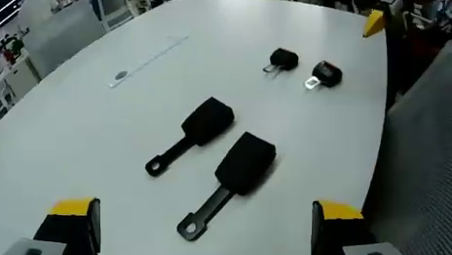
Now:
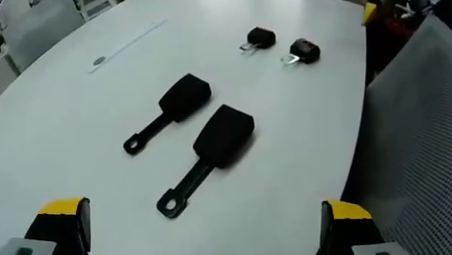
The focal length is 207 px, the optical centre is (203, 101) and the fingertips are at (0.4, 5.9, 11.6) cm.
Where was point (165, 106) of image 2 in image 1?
[187, 130]
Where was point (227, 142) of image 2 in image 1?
[249, 169]
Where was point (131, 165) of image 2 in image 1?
[153, 187]
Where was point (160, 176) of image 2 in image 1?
[181, 200]
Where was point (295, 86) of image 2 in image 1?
[316, 112]
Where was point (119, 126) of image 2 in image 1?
[140, 146]
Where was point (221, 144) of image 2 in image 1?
[242, 171]
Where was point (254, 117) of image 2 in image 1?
[276, 146]
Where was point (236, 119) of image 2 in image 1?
[258, 147]
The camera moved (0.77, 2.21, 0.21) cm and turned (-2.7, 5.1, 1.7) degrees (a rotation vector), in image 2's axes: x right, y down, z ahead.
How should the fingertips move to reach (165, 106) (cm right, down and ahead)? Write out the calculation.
Same point in image 1: (187, 130)
Lens distortion: small
Corrected for the turn = (187, 130) rotated by (2.7, -5.1, -1.7) degrees = (169, 121)
Disparity in y = 121 - 106 = 15 px
Pixels from centre = 121 - 101 = 20 px
Depth = (focal length * move down - pixels from centre * move ahead) / disparity = (207 * 2.21 - 20 * 0.21) / 15 = (457.47 - 4.2) / 15 = 453.27 / 15 = 30.2 cm
Right of the camera: about -5.7 cm
Down from the camera: about 0.9 cm
Offset = (right, down, depth) - fingertips = (-5.7, 0.9, 30.2) - (0.4, 5.9, 11.6) = (-6.1, -5.0, 18.6) cm
Between the fingers? no
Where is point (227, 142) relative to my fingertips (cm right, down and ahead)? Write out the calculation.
Same point in image 1: (249, 169)
Lens distortion: too large to triangulate
Depth by eye: about 23.9 cm
Right of the camera = (x - centre x) * depth / focal length = (227 - 203) * 23.9 / 207 = 2.8 cm
Down from the camera = (y - centre y) * depth / focal length = (142 - 101) * 23.9 / 207 = 4.7 cm
Offset = (right, down, depth) - fingertips = (2.8, 4.7, 23.9) - (0.4, 5.9, 11.6) = (2.4, -1.2, 12.3) cm
Between the fingers? no
